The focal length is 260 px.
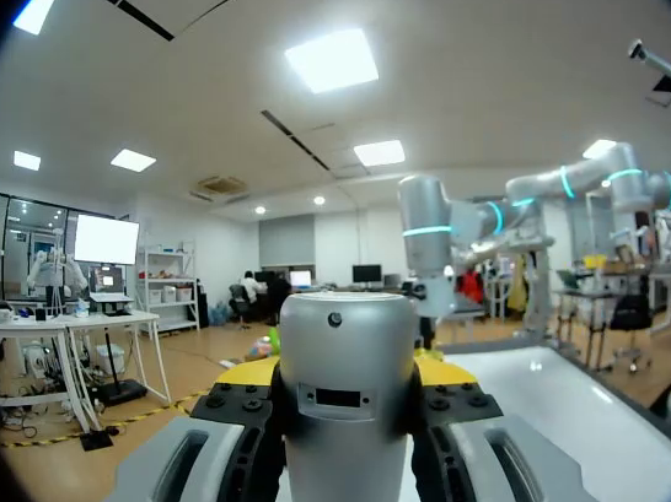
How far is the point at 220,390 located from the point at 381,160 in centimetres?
376.5

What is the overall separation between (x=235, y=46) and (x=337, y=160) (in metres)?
2.31

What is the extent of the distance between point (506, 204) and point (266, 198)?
14.804ft

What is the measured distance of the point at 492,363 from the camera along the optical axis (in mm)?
540

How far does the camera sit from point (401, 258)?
4854 mm

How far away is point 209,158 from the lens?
10.287 feet

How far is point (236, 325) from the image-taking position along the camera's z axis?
4.82 m

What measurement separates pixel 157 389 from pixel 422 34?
142.83 inches

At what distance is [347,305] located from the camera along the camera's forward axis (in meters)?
0.08

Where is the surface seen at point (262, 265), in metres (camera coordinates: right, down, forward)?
(-1.661, 0.336, 5.757)

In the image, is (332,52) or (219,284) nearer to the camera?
(332,52)

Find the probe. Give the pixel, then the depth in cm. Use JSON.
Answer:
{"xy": [348, 400], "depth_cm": 7.3}

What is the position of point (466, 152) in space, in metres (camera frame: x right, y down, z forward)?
(1.842, -1.402, 3.176)

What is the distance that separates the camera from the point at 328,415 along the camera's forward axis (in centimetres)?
7.2

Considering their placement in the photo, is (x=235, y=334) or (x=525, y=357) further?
(x=235, y=334)

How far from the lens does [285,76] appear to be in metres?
1.84

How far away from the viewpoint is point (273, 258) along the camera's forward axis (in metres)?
5.68

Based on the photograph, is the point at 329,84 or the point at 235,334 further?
the point at 235,334
